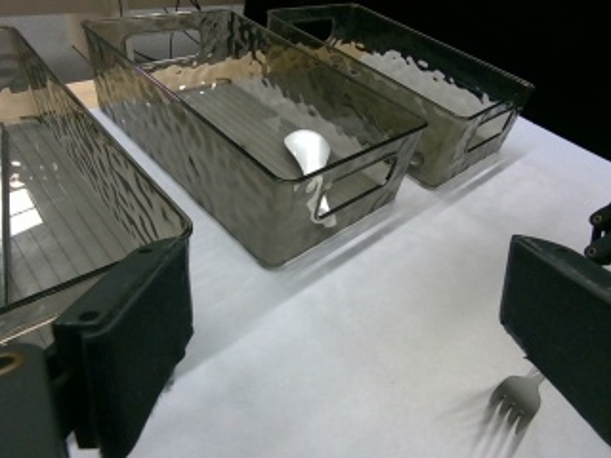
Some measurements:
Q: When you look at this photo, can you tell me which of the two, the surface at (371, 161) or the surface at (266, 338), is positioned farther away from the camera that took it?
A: The surface at (371, 161) sits farther back.
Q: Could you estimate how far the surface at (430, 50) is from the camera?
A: That's 49.3 centimetres.
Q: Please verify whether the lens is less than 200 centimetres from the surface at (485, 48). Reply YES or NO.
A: YES
